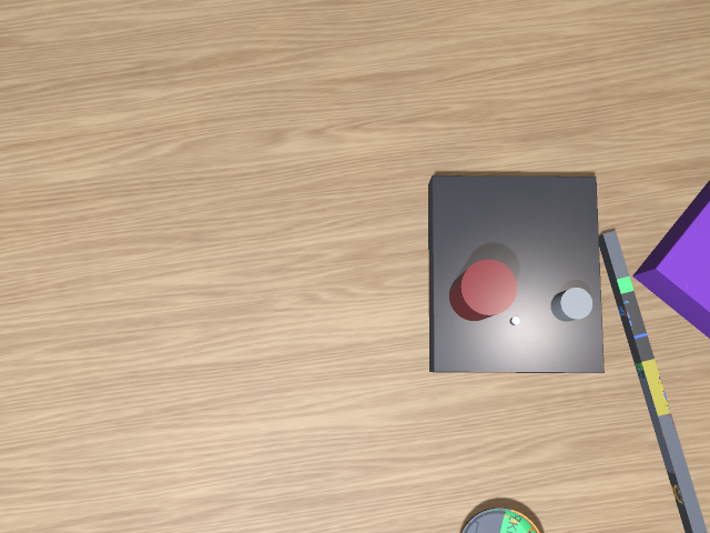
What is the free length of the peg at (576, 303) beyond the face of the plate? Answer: 2.2 cm
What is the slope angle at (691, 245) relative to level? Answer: 0°
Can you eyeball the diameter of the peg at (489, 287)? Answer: 3.0 cm
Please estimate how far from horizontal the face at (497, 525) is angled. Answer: 0°
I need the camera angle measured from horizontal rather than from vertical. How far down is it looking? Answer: 82°
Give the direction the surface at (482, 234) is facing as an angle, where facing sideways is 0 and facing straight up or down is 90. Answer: 90°
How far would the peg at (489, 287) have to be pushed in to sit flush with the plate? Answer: 5.0 cm
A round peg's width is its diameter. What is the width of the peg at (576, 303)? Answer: 1.8 cm
